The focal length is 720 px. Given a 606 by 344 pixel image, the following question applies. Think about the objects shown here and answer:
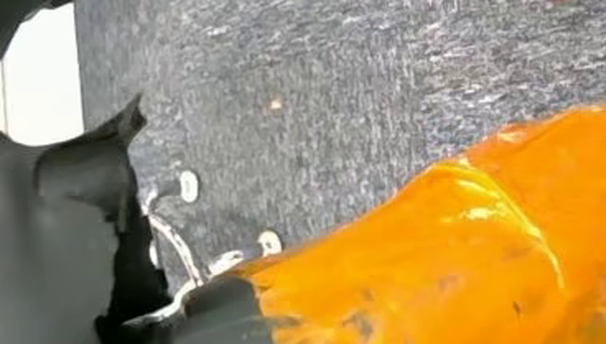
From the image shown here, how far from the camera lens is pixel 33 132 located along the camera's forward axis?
1403mm

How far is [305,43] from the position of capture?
92.2 centimetres

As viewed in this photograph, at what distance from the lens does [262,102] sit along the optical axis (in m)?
1.006

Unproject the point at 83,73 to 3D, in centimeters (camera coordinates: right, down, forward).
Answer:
(-40.2, -18.9, 141.3)

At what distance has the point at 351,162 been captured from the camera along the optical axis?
877 millimetres

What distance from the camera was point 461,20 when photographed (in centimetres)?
72.6

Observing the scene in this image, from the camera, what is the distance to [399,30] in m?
0.793

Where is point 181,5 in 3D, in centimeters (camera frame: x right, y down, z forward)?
(-18.3, -25.9, 113.3)

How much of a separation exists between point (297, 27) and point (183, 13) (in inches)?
10.68

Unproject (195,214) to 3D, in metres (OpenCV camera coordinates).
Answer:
(-0.159, 0.063, 1.161)

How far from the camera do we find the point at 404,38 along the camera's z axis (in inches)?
31.06

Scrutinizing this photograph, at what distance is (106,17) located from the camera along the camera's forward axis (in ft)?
4.325

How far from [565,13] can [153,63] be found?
29.76 inches

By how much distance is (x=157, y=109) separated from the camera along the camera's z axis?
1.222 metres

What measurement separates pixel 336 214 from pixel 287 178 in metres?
0.104

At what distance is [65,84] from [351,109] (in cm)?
75.5
